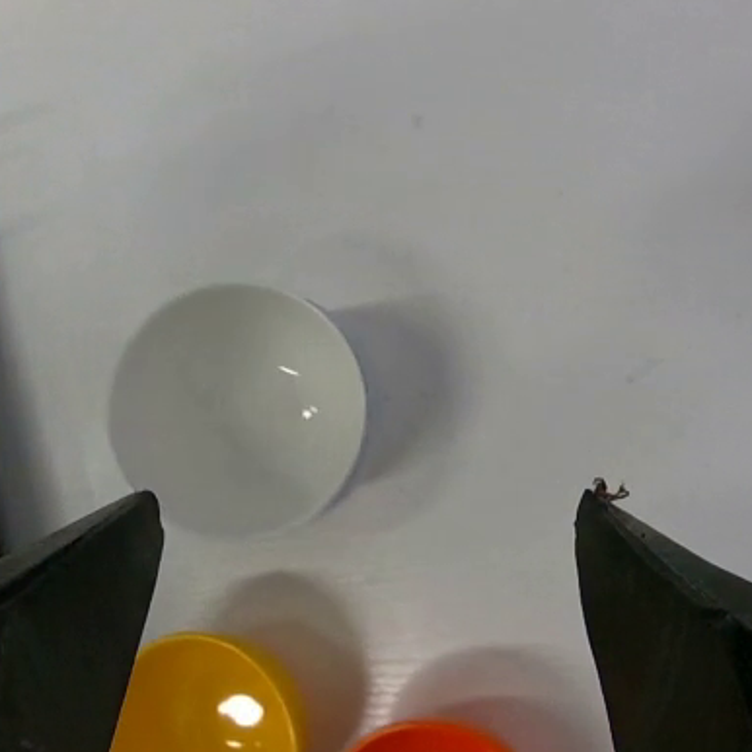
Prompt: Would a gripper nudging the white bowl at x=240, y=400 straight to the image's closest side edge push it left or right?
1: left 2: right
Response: 1

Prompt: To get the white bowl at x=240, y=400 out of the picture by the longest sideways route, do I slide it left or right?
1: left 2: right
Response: 2

